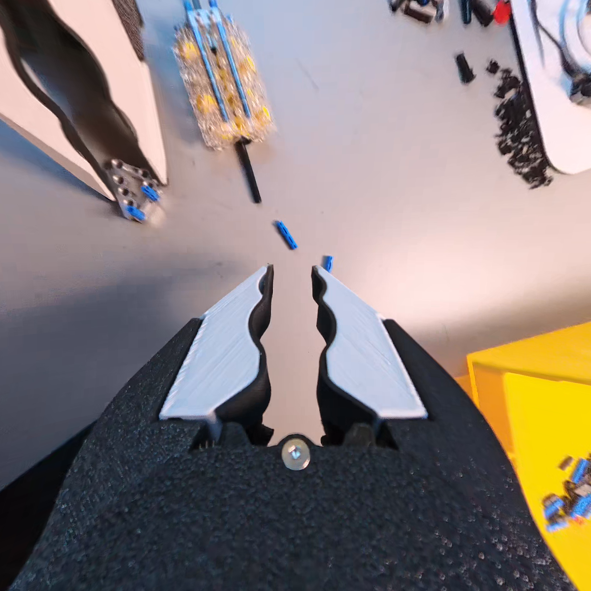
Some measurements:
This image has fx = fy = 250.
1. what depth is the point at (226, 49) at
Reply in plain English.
The camera sees the point at (226, 49) at a depth of 6.3 inches.
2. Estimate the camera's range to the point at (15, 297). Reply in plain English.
In camera coordinates, the point at (15, 297) has a depth of 6.6 inches.
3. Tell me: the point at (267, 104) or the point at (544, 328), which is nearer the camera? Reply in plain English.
Of the point at (267, 104) and the point at (544, 328), the lower depth value goes to the point at (267, 104).
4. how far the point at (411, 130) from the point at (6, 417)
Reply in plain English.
The vector from the point at (411, 130) to the point at (6, 417) has a length of 14.6 inches.
